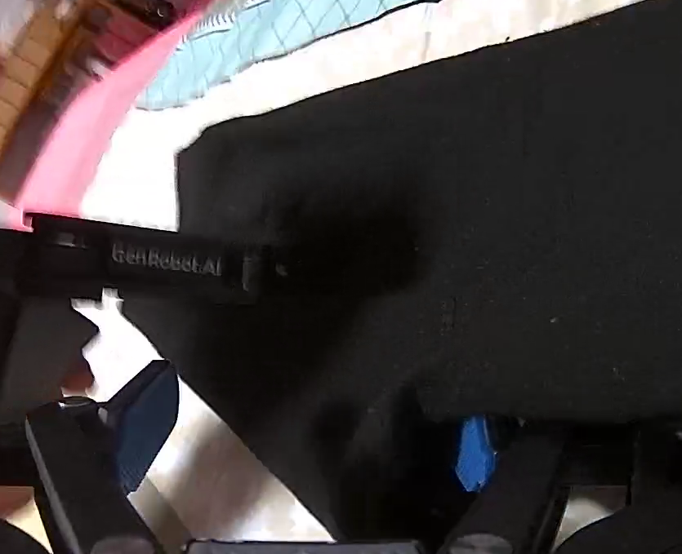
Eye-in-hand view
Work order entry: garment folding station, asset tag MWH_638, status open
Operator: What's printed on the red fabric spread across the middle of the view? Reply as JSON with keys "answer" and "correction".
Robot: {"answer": null, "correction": "The large fabric in the middle is black, not red, and no print is visible on it."}
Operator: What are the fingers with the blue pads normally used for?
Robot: They're used to grip and hold objects.
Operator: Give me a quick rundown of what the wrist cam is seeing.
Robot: A large piece of dark cloth lies over a pale surface and fills most of the view. Gripper parts with blue pads are along the bottom edge, and a dark arm with lettering comes in from the left. Behind the cloth there's a light blue patterned item and a curved pink edge at the upper left.
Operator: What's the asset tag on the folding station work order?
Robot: The asset tag is MWH_638.
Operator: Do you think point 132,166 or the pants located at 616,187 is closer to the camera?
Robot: the pants located at 616,187
